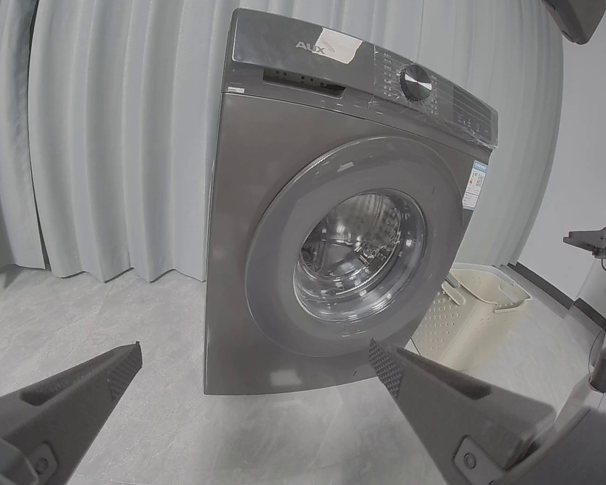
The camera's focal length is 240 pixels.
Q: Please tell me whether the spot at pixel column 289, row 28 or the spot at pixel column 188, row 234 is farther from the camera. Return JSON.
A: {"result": "spot at pixel column 188, row 234"}
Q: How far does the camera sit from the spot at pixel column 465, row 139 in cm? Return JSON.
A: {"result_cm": 43.4}
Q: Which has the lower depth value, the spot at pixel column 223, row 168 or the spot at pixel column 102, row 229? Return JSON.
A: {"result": "spot at pixel column 223, row 168"}
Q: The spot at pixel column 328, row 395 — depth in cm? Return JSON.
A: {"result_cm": 68.8}
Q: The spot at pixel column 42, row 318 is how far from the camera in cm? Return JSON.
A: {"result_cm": 52.9}
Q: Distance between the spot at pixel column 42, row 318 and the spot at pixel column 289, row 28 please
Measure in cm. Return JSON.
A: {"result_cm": 109.7}
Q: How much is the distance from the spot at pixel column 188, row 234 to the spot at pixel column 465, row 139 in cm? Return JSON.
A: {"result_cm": 93.8}
